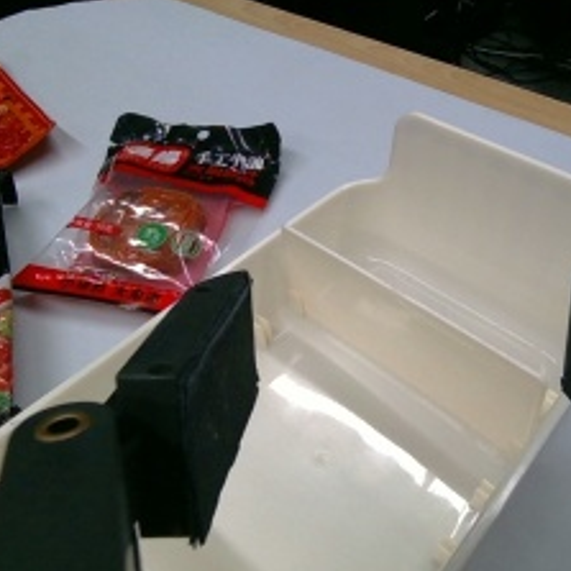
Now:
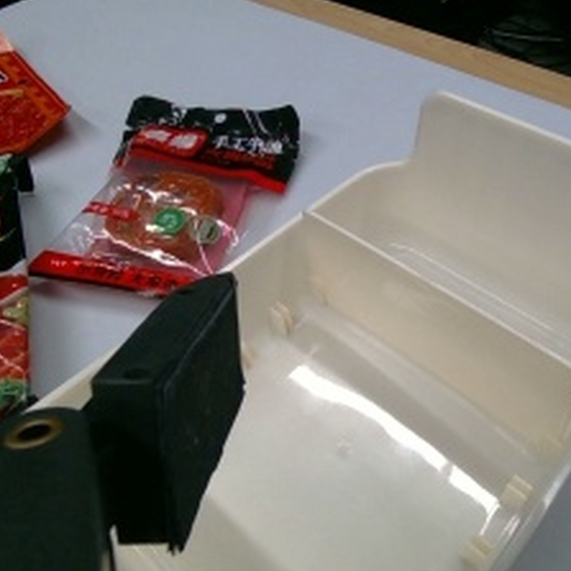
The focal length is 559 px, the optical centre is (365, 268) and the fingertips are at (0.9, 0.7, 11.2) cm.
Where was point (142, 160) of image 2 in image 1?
[125, 175]
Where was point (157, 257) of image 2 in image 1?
[139, 270]
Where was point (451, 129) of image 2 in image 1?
[424, 148]
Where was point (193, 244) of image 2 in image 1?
[175, 258]
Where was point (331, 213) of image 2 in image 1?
[309, 228]
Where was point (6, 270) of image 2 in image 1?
out of view
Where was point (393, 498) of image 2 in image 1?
[367, 502]
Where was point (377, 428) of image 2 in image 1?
[354, 435]
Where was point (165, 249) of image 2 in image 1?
[147, 263]
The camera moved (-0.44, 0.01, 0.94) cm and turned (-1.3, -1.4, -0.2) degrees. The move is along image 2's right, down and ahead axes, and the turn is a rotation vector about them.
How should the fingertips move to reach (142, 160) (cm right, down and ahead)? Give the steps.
In image 1: (125, 175)
Lens distortion: small
Corrected for the turn = (125, 175) rotated by (1.3, 1.4, 0.2) degrees = (140, 162)
Shift in x = 140 - 142 = -2 px, too small to triangulate
Depth by eye ≈ 32.6 cm
Right of the camera = (x - centre x) × depth / focal length = (142 - 365) × 32.6 / 559 = -13.0 cm
Down from the camera = (y - centre y) × depth / focal length = (160 - 268) × 32.6 / 559 = -6.3 cm
Offset = (right, down, depth) - fingertips = (-13.0, -6.3, 32.6) - (0.9, 0.7, 11.2) = (-13.9, -7.0, 21.4) cm
Is that point where the fingertips would close? no
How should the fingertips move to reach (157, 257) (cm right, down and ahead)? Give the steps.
In image 1: (139, 270)
Lens distortion: small
Corrected for the turn = (139, 270) rotated by (1.3, 1.4, 0.2) degrees = (155, 257)
Shift in x = 155 - 157 = -2 px, too small to triangulate
Depth by eye ≈ 28.1 cm
Right of the camera = (x - centre x) × depth / focal length = (157 - 365) × 28.1 / 559 = -10.5 cm
Down from the camera = (y - centre y) × depth / focal length = (257 - 268) × 28.1 / 559 = -0.6 cm
Offset = (right, down, depth) - fingertips = (-10.5, -0.6, 28.1) - (0.9, 0.7, 11.2) = (-11.4, -1.3, 16.9) cm
Is that point where the fingertips would close? no
